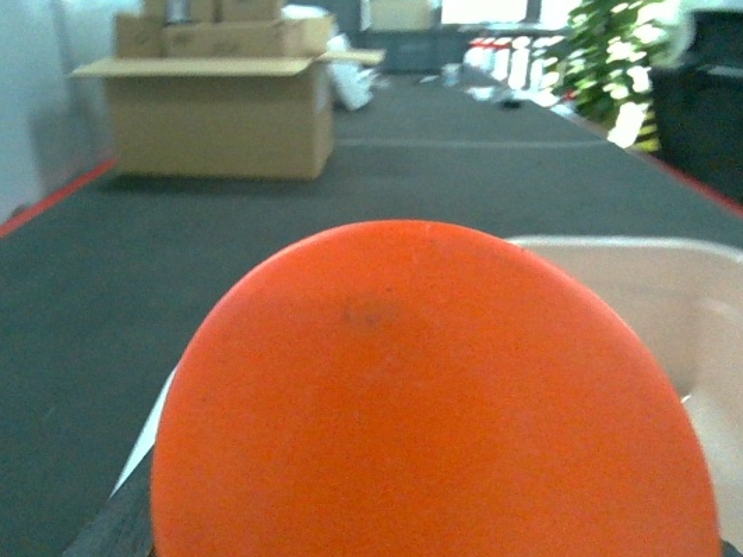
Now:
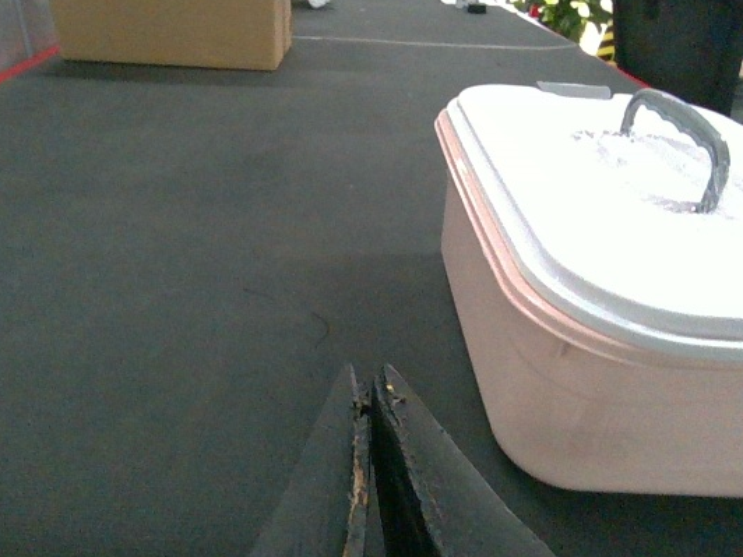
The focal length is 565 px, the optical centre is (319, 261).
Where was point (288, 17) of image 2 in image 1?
[329, 127]
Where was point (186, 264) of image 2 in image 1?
hidden
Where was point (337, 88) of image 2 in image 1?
[377, 196]
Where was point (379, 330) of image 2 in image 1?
hidden
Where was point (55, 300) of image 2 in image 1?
[101, 444]
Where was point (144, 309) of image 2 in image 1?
hidden
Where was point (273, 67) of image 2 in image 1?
[315, 176]
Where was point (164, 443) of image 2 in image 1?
out of view
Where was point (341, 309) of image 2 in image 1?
hidden
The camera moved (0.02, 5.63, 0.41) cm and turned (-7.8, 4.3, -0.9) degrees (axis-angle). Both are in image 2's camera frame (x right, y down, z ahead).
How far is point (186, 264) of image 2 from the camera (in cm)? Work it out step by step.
In image 1: hidden, so can't triangulate
Depth ≈ 54.0 cm
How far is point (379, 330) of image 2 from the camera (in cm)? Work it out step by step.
In image 1: hidden, so can't triangulate
Depth ≈ 46.4 cm
